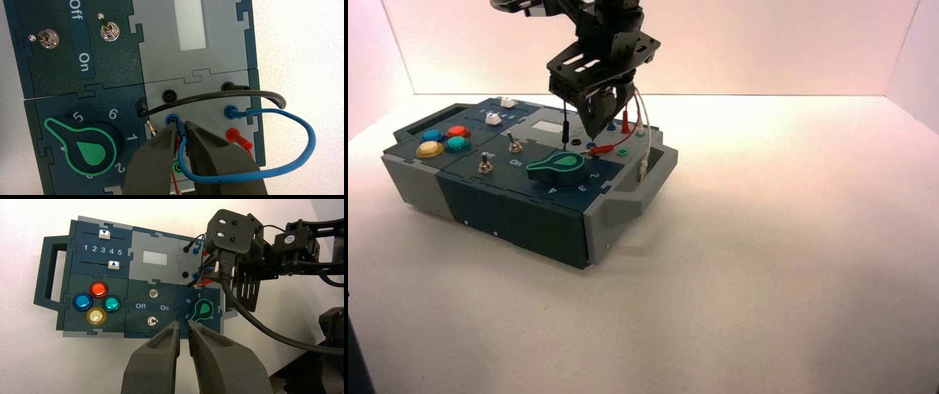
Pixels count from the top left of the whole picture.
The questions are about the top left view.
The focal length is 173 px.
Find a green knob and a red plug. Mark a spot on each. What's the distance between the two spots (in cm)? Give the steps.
Green knob: pixel (92, 152), depth: about 14.0 cm
Red plug: pixel (237, 137), depth: about 15.4 cm
Offset in the image plane: about 12.5 cm
Depth offset = 15.4 - 14.0 = 1.4 cm
Straight-line distance = sqrt(offset in the image plane^2 + depth offset^2) = sqrt(12.5^2 + 1.4^2) = 12.6 cm
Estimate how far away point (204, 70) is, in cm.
16.1
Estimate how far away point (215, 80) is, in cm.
16.2
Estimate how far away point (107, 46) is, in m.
0.154
